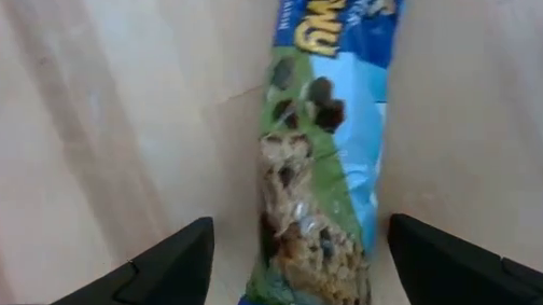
Query: Estimate depth: the surface at (477, 267).
Result: 6.9 centimeters
Query: Distance from camera: which is greater, the blue-wrapped granola bar at (325, 162) or the surface at (198, 211)?
Result: the surface at (198, 211)
Query: For this image, determine the depth of the surface at (147, 239).
Result: 11.6 centimeters
Query: What is the true 3D distance from the surface at (525, 210) to the blue-wrapped granola bar at (325, 162)?
Result: 7.5 centimeters
Query: what depth is the surface at (106, 60) at
Result: 11.5 centimeters
Query: In this image, is the surface at (73, 178) over 5 centimeters away from the camera?
Result: yep
Query: i need the depth for the surface at (525, 210)
Result: 11.1 centimeters
